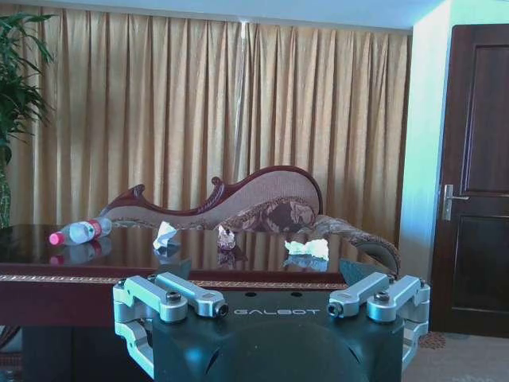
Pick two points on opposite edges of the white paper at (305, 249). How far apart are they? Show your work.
True span ≈ 11.1 cm
Endpoints: (288, 249), (328, 249)
Span in the image = 328 - 288 = 40 px
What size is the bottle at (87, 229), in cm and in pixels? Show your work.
True span ≈ 19.1 cm
Endpoints: (49, 241), (110, 223)
Span in the image = sqrt((110 - 49)^2 + (241 - 223)^2) = 64 px
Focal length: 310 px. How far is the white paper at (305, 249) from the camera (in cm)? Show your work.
Depth = focal length * true span / span in the image = 310 * 11.1 / 40 = 86.0 cm
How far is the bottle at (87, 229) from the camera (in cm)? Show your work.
Depth = focal length * true span / span in the image = 310 * 19.1 / 64 = 92.5 cm
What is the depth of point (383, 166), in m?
2.987
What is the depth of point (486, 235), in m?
2.017
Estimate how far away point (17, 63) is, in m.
2.222
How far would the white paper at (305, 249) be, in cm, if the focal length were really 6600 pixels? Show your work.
Depth = focal length * true span / span in the image = 6600 * 11.1 / 40 = 1831.5 cm
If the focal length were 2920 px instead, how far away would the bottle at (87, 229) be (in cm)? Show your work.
Depth = focal length * true span / span in the image = 2920 * 19.1 / 64 = 871.4 cm
